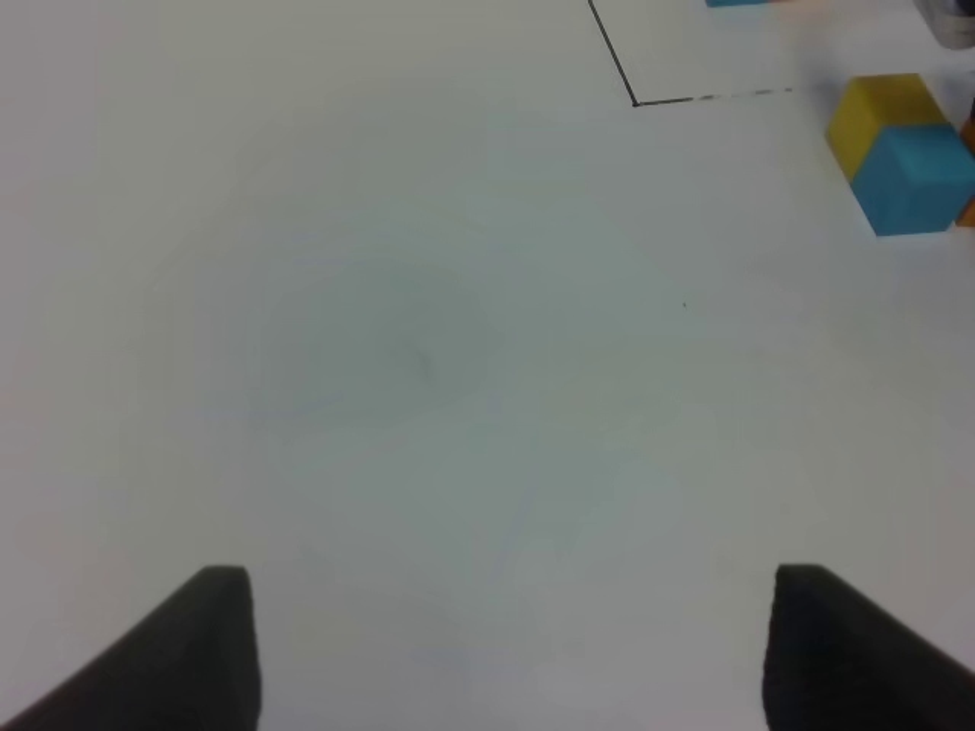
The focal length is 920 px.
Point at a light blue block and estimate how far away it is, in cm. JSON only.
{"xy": [911, 186], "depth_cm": 42.8}
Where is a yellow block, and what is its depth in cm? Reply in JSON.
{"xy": [875, 102], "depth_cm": 45.6}
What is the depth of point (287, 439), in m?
0.391
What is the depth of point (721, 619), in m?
0.351
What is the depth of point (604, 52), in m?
0.534
